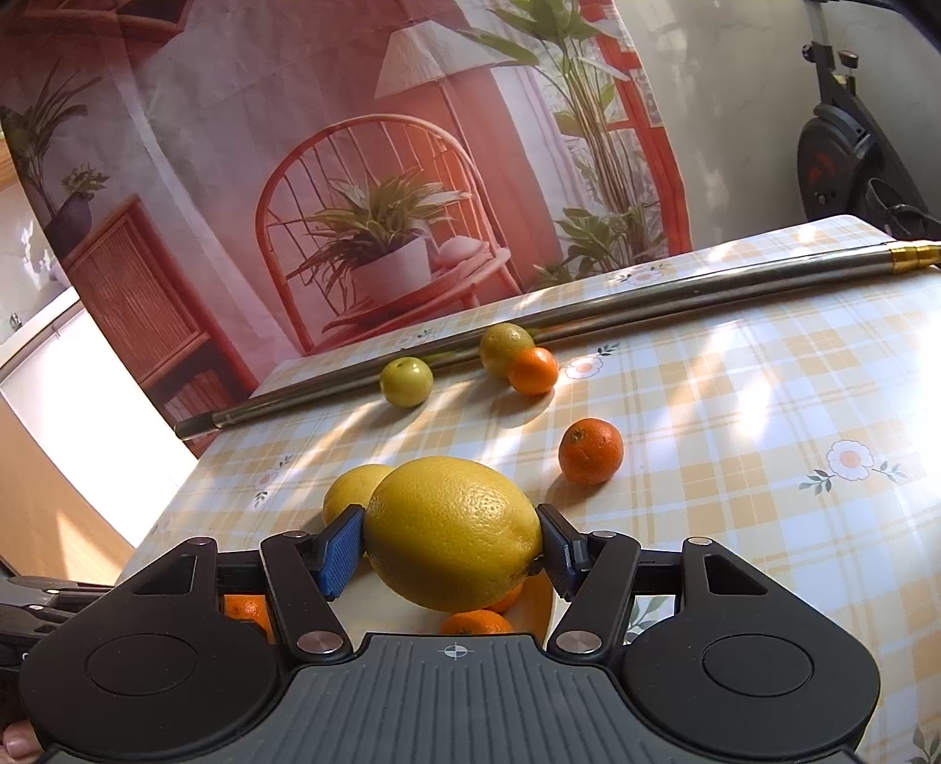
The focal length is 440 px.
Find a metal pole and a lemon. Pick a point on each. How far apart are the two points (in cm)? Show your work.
Metal pole: at (766, 280), depth ≈ 28.6 cm
Lemon: at (452, 534), depth ≈ 11.8 cm
Gap in the image plane ≈ 30.1 cm
Depth gap = 28.6 - 11.8 = 16.8 cm
Total distance = sqrt(gap in the image plane^2 + depth gap^2) = sqrt(30.1^2 + 16.8^2) = 34.5 cm
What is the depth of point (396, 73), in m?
0.58
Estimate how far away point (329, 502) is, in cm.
25.2
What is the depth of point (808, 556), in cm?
14.4
